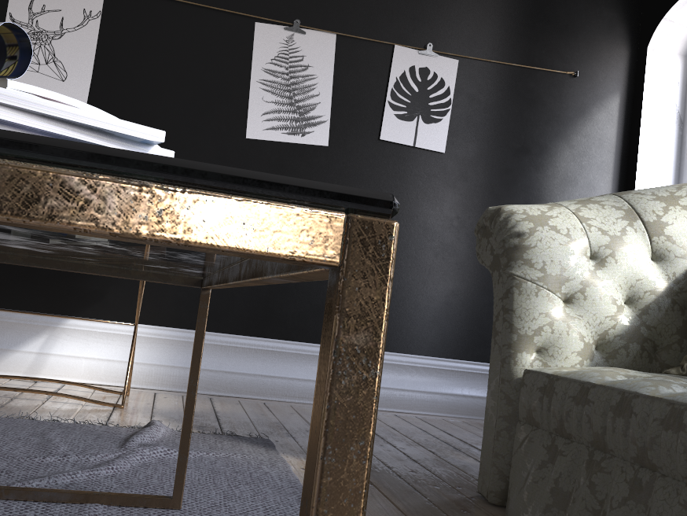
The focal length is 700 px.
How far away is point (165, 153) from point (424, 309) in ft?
11.5

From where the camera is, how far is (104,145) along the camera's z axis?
0.57 m

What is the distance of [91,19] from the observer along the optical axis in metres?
3.66

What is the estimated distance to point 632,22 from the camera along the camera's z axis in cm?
446

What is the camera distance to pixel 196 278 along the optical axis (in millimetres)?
1674

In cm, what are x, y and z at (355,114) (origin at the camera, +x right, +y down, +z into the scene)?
(7, -82, 399)

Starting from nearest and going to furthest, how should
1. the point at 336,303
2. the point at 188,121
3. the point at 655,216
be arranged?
the point at 336,303 → the point at 655,216 → the point at 188,121

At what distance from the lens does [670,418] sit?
1424 mm

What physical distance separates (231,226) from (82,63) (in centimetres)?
375

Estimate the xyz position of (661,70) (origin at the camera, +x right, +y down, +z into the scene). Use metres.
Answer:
(1.99, -1.18, 4.39)

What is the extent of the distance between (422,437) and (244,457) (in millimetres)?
1126

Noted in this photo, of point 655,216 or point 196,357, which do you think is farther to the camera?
point 655,216

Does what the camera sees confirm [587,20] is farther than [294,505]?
Yes

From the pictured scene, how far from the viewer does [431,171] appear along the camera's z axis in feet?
13.4

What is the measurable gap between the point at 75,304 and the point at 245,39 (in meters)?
1.70

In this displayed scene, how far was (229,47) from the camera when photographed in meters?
3.84

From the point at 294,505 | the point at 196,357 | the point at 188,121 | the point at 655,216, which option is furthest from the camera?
the point at 188,121

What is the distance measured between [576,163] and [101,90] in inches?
111

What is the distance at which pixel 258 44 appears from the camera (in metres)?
3.88

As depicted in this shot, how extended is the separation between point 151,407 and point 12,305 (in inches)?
41.0

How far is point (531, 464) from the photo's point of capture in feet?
6.28

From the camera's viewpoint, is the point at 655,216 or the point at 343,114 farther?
the point at 343,114

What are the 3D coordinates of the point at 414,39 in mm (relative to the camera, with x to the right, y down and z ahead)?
(418, -1283, 4100)
